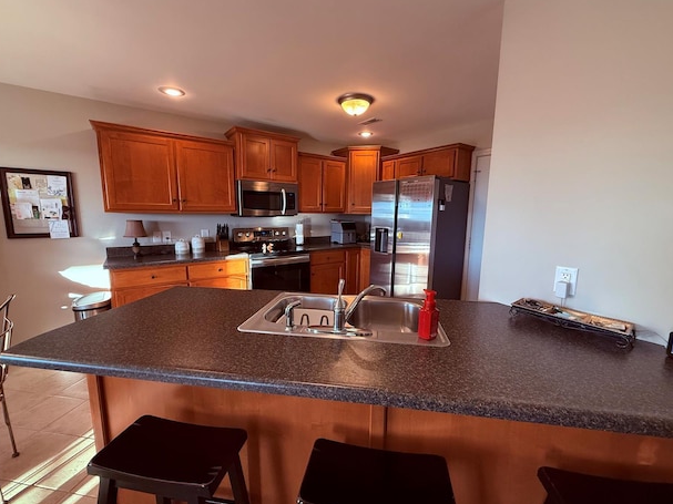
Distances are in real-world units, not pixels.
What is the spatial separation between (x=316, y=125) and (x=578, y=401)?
350 cm

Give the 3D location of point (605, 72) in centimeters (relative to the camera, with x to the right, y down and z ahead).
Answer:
(102, -68, 110)

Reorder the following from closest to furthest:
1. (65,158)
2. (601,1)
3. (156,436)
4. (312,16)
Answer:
(156,436) → (601,1) → (312,16) → (65,158)

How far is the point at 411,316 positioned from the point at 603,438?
2.51ft

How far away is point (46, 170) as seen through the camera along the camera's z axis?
2.59 metres

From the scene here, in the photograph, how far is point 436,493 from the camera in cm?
75

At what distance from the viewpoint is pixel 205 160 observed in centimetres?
313

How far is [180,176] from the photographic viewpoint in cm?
301

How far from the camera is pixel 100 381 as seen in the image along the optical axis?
1172 millimetres

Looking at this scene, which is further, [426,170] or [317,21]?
[426,170]

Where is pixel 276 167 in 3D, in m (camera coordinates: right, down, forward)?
(-0.72, -1.01, 3.51)

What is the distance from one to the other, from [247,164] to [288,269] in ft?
4.23

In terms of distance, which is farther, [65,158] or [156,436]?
[65,158]

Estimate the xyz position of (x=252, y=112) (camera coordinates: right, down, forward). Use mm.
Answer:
(-877, -1455, 3049)

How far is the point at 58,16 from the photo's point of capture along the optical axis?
1.57 metres

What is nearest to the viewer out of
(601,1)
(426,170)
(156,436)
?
(156,436)

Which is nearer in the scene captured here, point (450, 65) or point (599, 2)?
point (599, 2)

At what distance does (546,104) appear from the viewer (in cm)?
126

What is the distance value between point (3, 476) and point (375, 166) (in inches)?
167

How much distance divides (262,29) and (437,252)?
2376 millimetres

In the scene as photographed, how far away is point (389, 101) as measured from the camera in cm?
274

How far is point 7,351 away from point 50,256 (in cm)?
238

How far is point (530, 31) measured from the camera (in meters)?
1.30
